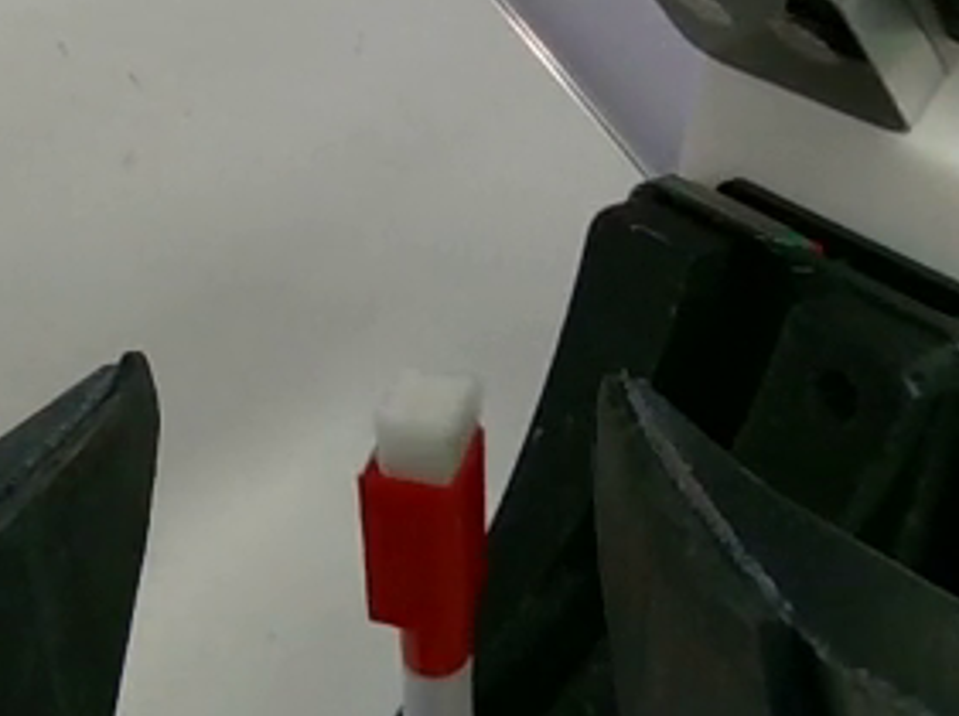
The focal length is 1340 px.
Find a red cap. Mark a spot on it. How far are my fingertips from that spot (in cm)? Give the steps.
Where the fingertips would meet: pixel (375, 399), depth: about 14.9 cm
Red cap: pixel (421, 523), depth: about 15.1 cm
Forward = object depth - fingertip depth = 15.1 - 14.9 = 0.2 cm
Right of the fingertips: about 0.5 cm
Down from the fingertips: about 1.4 cm
Total distance = sqrt(forward^2 + right^2 + down^2) = sqrt(0.2^2 + 0.5^2 + 1.4^2) = 1.5 cm
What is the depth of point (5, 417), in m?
0.524
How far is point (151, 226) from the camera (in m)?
0.608
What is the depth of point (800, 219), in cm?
20.0
